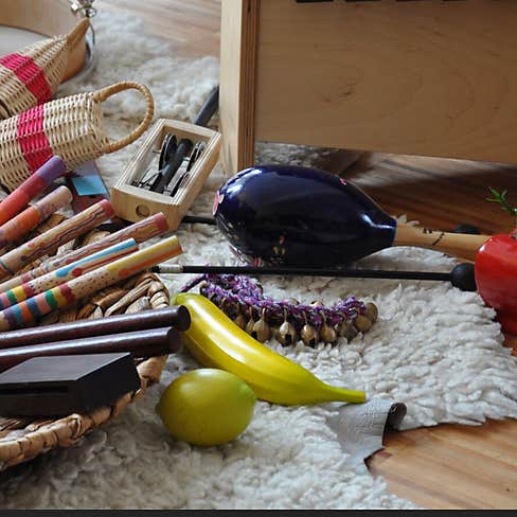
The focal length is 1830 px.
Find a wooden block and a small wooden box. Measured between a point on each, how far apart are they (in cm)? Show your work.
Wooden block: pixel (61, 385), depth ≈ 109.5 cm
Small wooden box: pixel (140, 164), depth ≈ 143.2 cm
Offset across the image ≈ 16.5 cm
Depth offset = 143.2 - 109.5 = 33.7 cm
Distance = √(offset across the image² + depth offset²) = √(16.5² + 33.7²) = 37.5 cm
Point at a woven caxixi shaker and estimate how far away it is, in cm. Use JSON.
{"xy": [58, 135], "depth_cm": 144.3}
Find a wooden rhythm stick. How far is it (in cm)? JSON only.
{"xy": [69, 293], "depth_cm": 121.0}
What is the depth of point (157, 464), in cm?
115.2
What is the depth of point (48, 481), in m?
1.13
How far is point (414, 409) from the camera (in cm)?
121.2
